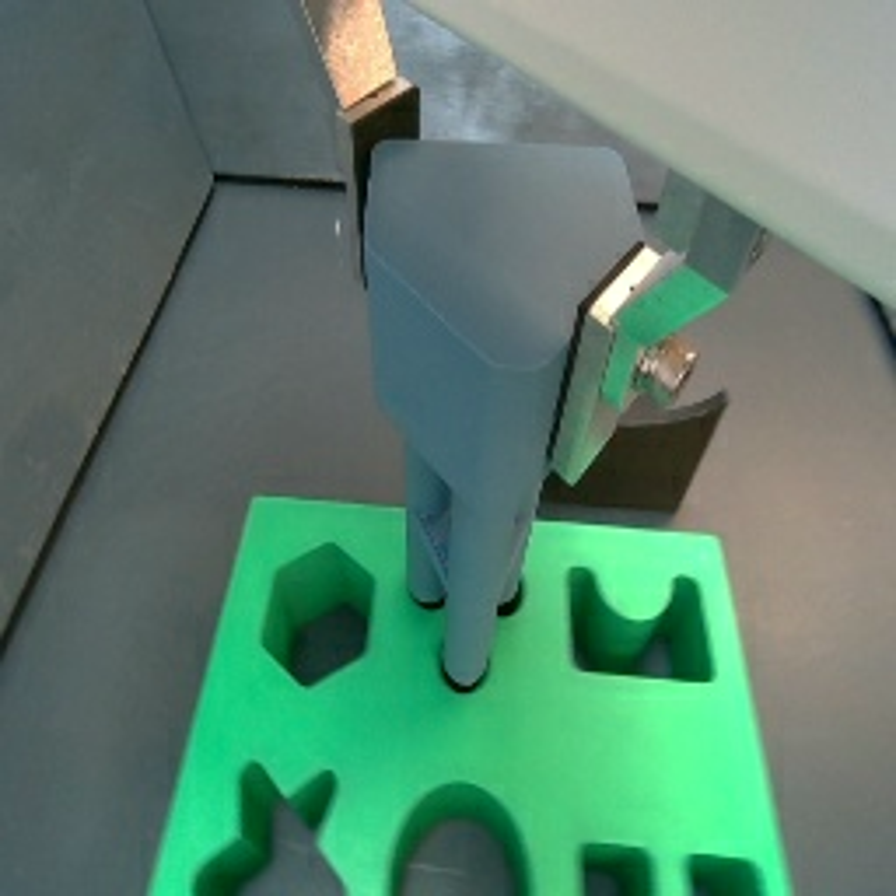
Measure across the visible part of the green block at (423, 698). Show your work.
True size ≈ 22.8 cm
Opposite edges: (201, 698), (747, 698)
Size in pixels = 747 - 201 = 546 px
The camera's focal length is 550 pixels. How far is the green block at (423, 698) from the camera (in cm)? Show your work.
Distance = focal length * true size / size in pixels = 550 * 22.8 / 546 = 23.0 cm
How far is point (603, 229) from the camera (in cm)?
13.2
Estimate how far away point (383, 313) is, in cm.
13.9
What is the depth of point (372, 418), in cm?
36.3
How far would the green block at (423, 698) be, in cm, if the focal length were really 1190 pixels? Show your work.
Distance = focal length * true size / size in pixels = 1190 * 22.8 / 546 = 49.7 cm
